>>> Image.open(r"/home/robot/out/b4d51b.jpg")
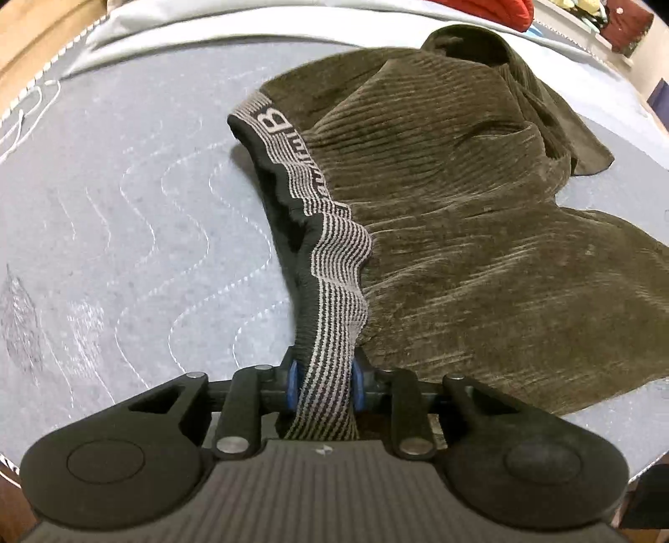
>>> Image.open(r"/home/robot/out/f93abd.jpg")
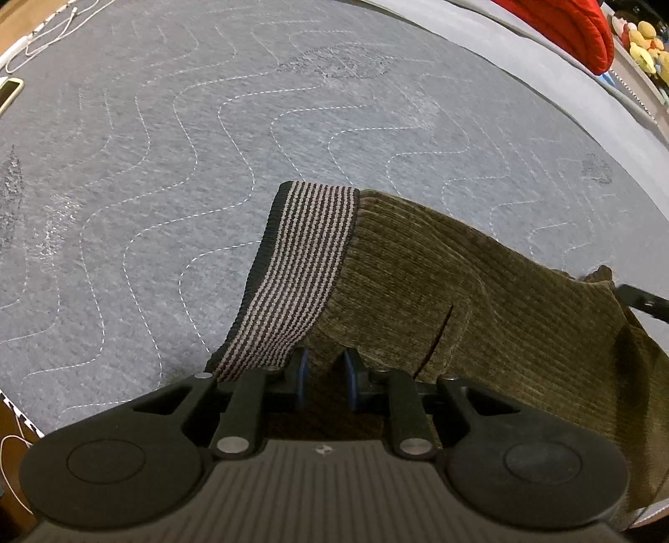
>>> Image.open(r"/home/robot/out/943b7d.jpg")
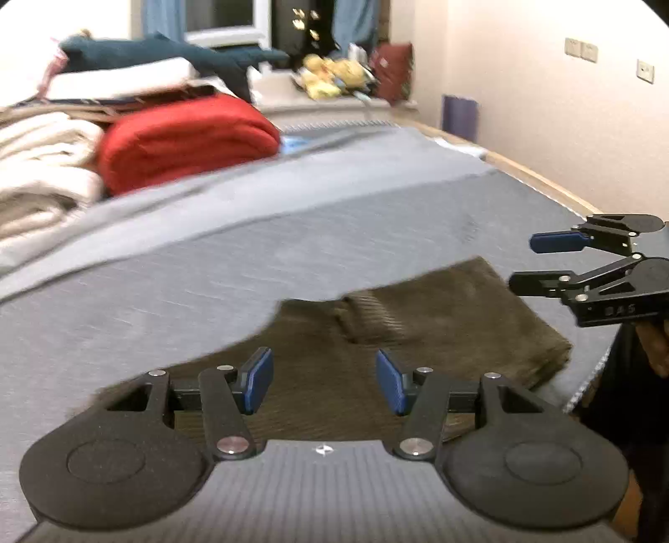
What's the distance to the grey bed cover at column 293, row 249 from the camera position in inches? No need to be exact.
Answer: 21
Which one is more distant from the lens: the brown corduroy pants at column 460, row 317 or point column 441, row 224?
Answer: point column 441, row 224
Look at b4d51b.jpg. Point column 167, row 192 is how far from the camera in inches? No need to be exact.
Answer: 11
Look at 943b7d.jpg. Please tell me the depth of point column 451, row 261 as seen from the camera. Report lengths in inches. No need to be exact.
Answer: 20
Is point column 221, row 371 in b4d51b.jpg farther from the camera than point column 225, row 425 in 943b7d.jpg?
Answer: yes
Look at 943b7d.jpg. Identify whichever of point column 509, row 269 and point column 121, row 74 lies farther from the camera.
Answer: point column 121, row 74
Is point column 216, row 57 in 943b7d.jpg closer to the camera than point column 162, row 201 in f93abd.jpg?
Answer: no
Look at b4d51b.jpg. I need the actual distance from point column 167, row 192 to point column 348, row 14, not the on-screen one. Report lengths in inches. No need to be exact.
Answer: 20
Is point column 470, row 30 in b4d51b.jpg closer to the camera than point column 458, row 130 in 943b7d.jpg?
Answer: yes
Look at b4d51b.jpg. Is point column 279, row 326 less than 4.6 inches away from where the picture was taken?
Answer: no
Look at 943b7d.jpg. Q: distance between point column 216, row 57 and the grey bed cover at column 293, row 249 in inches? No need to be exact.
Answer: 32
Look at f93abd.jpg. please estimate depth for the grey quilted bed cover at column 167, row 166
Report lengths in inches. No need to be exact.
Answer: 8
